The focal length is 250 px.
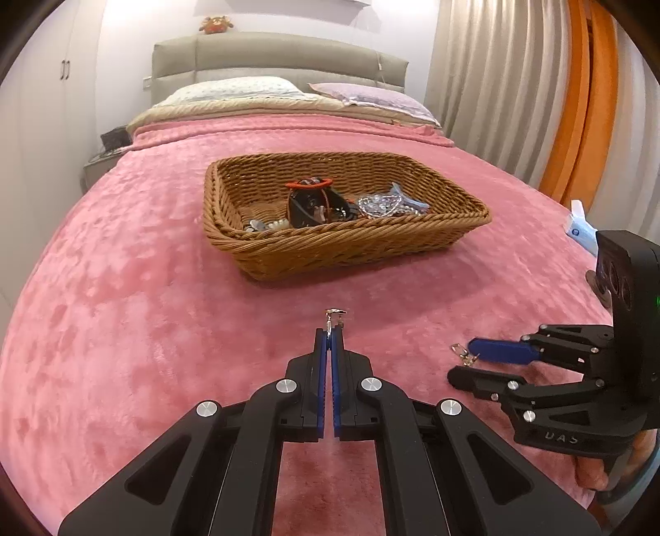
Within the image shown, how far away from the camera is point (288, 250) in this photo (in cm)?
15.6

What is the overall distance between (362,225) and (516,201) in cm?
66.7

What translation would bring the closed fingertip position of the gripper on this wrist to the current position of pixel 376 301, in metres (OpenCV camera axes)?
(0.037, -0.012, 0.072)

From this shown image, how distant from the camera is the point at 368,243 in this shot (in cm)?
20.2

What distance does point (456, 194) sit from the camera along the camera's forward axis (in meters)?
0.284

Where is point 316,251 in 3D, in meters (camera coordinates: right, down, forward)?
(-0.010, -0.015, 0.184)

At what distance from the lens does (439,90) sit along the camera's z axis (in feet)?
5.827

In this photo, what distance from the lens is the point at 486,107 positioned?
56.18 inches

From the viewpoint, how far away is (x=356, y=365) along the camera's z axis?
93 millimetres

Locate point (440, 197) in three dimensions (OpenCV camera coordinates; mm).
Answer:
(147, -101, 307)

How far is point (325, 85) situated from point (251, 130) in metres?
0.799

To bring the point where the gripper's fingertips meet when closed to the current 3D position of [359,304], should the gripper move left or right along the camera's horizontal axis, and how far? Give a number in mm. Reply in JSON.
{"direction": "right", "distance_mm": 23}

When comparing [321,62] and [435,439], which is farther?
[321,62]

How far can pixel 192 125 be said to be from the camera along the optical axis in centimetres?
75.6

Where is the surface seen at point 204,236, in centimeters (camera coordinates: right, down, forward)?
(-13.1, -3.8, 24.1)

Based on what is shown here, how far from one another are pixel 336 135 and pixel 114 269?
83.3 cm

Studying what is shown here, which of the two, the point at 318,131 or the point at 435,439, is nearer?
the point at 435,439

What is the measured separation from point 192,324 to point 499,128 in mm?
2198

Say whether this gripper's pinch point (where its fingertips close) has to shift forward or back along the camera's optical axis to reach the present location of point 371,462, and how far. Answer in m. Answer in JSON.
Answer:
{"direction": "back", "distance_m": 0.024}

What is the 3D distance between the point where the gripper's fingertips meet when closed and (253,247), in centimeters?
7.0

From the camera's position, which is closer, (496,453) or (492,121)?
(496,453)

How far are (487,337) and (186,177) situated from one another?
487 millimetres

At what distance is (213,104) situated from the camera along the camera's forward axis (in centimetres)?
82.0

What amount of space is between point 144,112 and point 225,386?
1.180m

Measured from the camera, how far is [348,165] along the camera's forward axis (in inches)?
12.94

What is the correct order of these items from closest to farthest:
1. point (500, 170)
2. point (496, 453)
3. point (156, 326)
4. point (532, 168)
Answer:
point (496, 453)
point (156, 326)
point (500, 170)
point (532, 168)

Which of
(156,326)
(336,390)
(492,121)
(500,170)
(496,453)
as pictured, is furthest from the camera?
(492,121)
